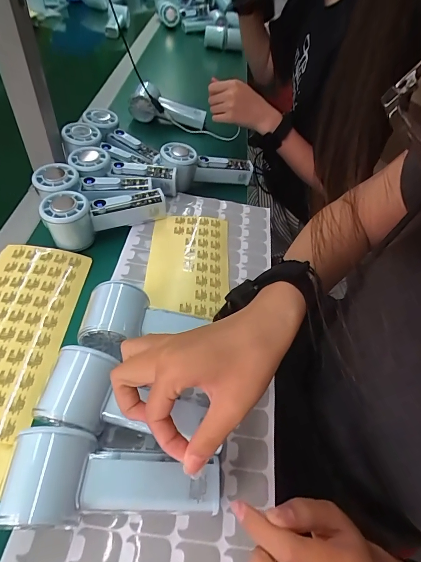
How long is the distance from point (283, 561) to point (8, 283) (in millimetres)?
366

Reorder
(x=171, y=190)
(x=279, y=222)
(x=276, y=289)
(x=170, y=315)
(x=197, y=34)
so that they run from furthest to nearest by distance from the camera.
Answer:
(x=197, y=34)
(x=279, y=222)
(x=171, y=190)
(x=170, y=315)
(x=276, y=289)

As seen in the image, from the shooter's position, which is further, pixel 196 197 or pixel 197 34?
pixel 197 34

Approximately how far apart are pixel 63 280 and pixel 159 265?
11.5cm

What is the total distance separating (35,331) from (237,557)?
0.28m

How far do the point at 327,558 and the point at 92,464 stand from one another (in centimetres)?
16.5

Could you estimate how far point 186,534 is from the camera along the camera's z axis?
0.832 ft

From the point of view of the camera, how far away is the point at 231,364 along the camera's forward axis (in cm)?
21.5

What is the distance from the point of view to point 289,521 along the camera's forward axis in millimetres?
203

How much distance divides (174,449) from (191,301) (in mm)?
178

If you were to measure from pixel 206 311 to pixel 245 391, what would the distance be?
0.17 metres

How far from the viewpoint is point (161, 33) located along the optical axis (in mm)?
1190

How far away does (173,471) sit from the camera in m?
0.25

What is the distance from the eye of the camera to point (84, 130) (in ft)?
1.65

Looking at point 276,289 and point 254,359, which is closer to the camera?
point 254,359

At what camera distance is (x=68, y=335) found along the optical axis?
1.169 feet

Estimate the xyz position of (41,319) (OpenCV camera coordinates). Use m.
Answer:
(-0.183, 0.042, 0.356)

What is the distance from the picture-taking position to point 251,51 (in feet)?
2.72

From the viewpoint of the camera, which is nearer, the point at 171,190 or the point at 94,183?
the point at 94,183

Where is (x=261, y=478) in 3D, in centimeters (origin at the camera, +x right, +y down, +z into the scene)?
(4.5, 17.1, 28.3)

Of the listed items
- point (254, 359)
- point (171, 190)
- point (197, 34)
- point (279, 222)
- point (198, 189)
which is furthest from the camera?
point (197, 34)

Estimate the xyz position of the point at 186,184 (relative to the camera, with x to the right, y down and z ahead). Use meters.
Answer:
(-0.039, -0.154, 0.525)

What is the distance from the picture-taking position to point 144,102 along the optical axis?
0.65 metres
